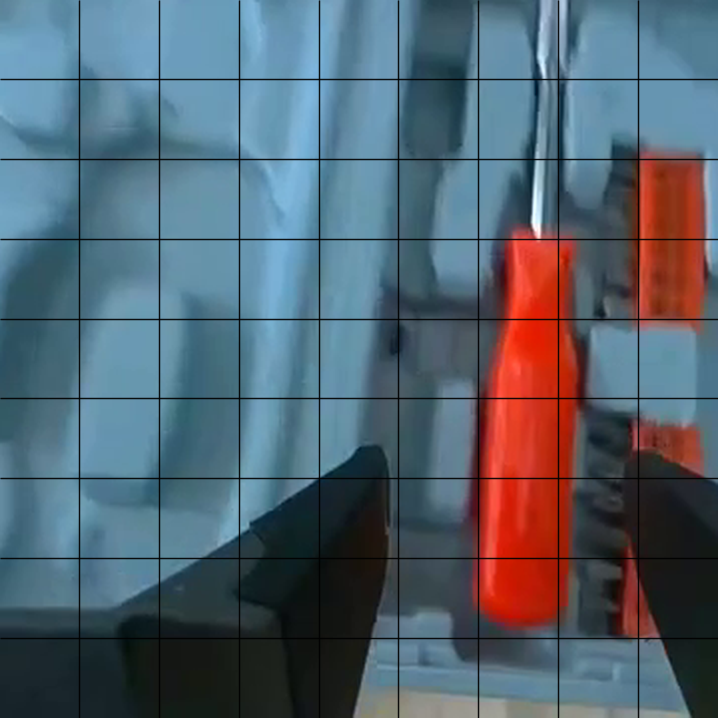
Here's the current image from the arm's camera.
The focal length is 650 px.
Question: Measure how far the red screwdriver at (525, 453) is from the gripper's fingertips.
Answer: Roughly 3.6 centimetres.

